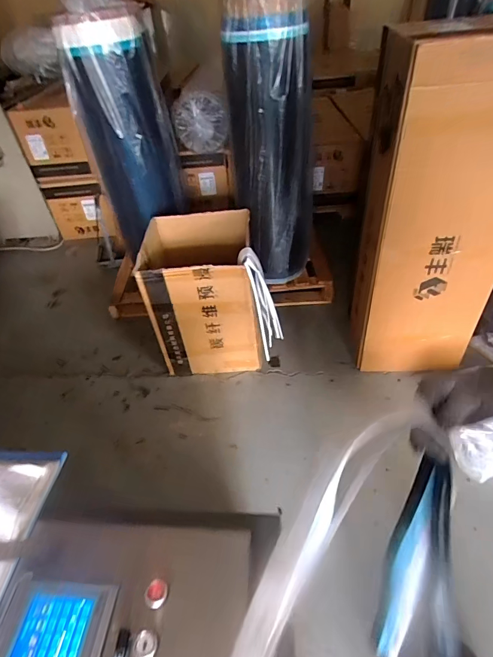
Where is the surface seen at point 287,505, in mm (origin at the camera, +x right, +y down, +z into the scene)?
(140, 607, 1306)

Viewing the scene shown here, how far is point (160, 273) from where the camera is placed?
136.4 cm

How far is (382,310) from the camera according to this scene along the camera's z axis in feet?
5.10

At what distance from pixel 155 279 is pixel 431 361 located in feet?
4.03

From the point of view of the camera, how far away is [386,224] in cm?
137.1

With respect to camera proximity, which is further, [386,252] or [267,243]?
[267,243]

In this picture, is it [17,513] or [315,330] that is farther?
[315,330]

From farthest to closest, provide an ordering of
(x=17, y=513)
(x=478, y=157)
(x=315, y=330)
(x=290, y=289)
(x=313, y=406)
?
1. (x=290, y=289)
2. (x=315, y=330)
3. (x=313, y=406)
4. (x=478, y=157)
5. (x=17, y=513)

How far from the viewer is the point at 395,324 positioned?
1.59 metres

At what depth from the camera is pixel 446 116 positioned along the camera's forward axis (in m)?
1.13

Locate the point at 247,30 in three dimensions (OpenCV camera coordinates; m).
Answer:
(0.005, -1.034, 1.322)

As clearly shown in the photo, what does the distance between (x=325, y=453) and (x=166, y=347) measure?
30.39 inches

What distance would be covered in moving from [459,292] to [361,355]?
465 mm

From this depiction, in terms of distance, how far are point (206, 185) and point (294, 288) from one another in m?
1.01

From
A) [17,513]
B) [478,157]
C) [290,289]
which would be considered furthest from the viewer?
[290,289]

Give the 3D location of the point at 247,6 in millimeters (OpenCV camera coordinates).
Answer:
(3, -1052, 1245)

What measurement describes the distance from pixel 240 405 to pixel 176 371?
34.2cm

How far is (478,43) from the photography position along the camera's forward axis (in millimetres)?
1053

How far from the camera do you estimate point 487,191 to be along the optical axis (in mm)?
1348

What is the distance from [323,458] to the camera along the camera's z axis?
143.4cm

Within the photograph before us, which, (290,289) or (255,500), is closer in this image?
(255,500)

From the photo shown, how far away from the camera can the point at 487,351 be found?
170.0 cm

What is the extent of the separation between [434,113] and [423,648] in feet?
4.82
